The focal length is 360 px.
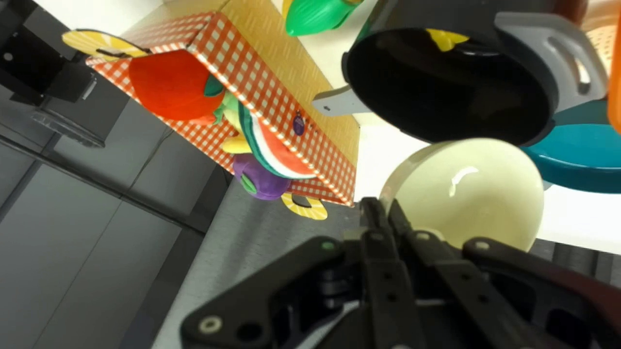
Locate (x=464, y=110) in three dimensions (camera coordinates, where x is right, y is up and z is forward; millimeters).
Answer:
(108, 46, 254)

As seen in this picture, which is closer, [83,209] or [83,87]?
[83,87]

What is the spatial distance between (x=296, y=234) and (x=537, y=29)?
1318 mm

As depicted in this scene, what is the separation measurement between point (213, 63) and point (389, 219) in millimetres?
183

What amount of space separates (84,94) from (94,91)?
0.697 feet

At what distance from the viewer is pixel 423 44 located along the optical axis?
0.27m

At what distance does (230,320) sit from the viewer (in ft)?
0.29

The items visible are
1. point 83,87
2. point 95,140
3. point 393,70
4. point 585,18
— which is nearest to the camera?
point 585,18

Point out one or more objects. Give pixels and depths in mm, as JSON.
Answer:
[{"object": "checkered box", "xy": [285, 96], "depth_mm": 332}, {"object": "teal dish", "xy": [577, 154], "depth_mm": 348}, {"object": "small cream-white bowl", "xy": [475, 189], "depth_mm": 181}, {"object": "black pot", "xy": [451, 96], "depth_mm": 262}]

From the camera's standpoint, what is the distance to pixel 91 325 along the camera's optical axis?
234.2 cm

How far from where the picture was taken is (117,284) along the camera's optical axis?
95.82 inches

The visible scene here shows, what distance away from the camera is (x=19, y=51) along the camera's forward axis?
1.55m

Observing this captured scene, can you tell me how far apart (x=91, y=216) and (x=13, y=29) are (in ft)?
3.81

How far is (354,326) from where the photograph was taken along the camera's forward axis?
88mm

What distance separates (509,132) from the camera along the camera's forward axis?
0.724 ft

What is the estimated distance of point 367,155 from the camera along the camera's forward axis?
522mm

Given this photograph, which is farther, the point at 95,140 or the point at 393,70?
the point at 95,140

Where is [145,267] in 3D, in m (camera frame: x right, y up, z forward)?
(-1.198, -0.668, 2.572)
